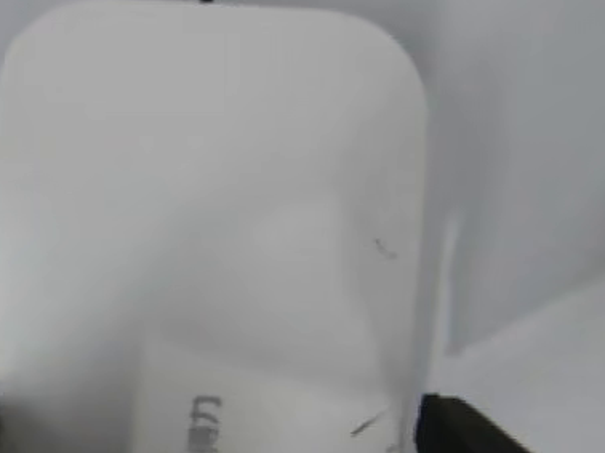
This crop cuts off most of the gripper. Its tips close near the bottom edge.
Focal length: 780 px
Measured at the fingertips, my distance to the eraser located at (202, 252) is 3.2 centimeters.
